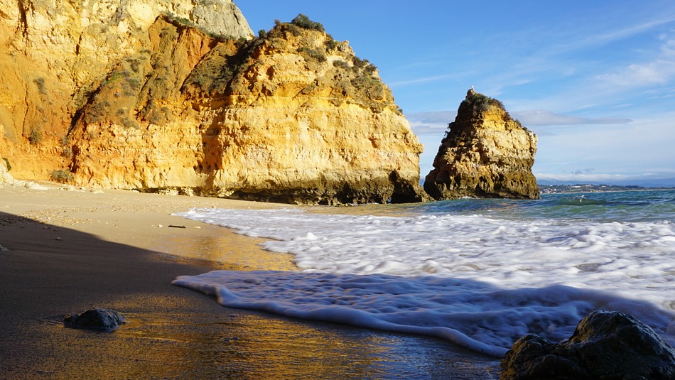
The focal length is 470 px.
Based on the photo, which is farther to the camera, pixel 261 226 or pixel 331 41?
pixel 331 41

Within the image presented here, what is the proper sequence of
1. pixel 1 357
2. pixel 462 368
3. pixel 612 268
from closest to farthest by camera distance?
pixel 1 357 → pixel 462 368 → pixel 612 268

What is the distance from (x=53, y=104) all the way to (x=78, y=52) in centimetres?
319

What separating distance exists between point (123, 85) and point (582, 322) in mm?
25456

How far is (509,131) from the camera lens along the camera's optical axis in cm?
3344

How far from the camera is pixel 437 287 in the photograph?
3.57 meters

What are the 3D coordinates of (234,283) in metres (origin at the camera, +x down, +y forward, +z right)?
(0.70, 3.56, -0.79)

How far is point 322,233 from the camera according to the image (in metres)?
7.88

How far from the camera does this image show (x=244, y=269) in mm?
4373

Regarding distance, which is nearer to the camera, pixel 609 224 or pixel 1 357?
pixel 1 357

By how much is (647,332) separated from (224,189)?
861 inches

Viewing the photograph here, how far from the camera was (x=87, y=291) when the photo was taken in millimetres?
2899

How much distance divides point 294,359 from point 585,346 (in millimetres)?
1134

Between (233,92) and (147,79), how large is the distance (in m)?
5.19

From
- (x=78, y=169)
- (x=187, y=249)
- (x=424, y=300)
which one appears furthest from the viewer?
(x=78, y=169)

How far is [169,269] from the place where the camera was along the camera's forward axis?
13.2 feet

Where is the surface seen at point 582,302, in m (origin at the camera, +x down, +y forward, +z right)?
(0.71, 3.11, 1.56)

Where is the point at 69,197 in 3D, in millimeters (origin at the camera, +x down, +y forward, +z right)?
(215, 12648, -7358)

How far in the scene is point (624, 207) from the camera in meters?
11.7

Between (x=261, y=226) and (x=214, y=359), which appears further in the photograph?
(x=261, y=226)

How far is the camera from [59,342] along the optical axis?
74.1 inches

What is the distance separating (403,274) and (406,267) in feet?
1.08

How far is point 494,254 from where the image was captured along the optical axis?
17.0 ft
